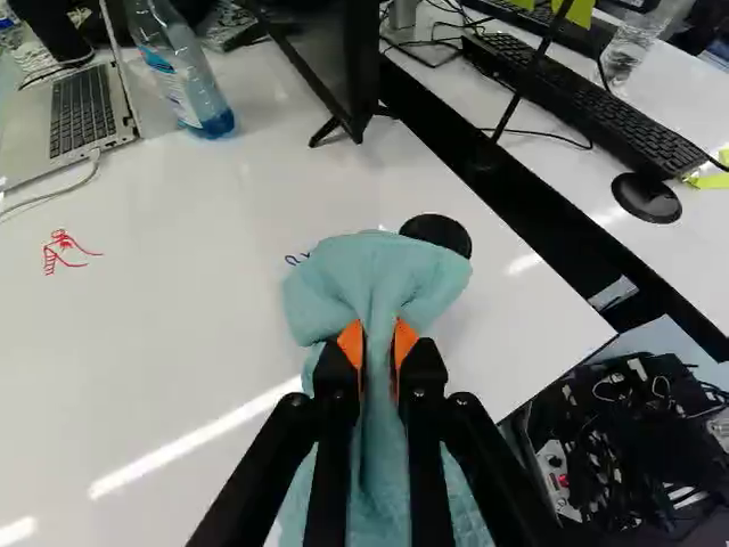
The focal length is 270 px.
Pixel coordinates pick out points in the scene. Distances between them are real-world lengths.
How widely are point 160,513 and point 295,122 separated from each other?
0.505m

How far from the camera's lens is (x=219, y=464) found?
8.87 inches

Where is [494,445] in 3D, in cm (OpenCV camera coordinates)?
(4.6, 6.1, 10.3)

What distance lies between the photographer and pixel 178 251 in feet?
1.071

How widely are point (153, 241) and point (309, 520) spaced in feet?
1.243

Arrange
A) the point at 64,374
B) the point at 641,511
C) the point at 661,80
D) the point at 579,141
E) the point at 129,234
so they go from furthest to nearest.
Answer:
the point at 641,511 → the point at 661,80 → the point at 579,141 → the point at 129,234 → the point at 64,374

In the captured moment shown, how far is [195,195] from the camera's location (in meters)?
0.369

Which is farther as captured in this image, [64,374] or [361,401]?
[64,374]

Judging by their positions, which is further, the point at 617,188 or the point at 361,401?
the point at 617,188

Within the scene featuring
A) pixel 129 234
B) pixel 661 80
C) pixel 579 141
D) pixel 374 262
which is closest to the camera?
pixel 374 262

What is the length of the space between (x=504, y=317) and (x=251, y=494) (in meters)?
0.266

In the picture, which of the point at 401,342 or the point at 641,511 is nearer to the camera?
the point at 401,342

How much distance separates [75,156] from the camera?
15.49 inches

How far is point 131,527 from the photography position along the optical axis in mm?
204

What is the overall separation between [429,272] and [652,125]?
1.576 feet

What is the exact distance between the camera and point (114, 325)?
0.283 metres

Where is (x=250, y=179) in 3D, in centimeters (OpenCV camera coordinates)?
(-17.5, -14.8, 38.2)

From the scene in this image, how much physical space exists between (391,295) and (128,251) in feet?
1.155

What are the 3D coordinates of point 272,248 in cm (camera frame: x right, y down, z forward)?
(-12.2, -4.3, 32.7)

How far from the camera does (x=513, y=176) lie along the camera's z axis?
1.282 feet

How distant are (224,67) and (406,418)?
706mm

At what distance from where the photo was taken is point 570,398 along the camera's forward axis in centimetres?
83.6

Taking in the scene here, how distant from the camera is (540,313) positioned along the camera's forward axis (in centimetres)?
28.6
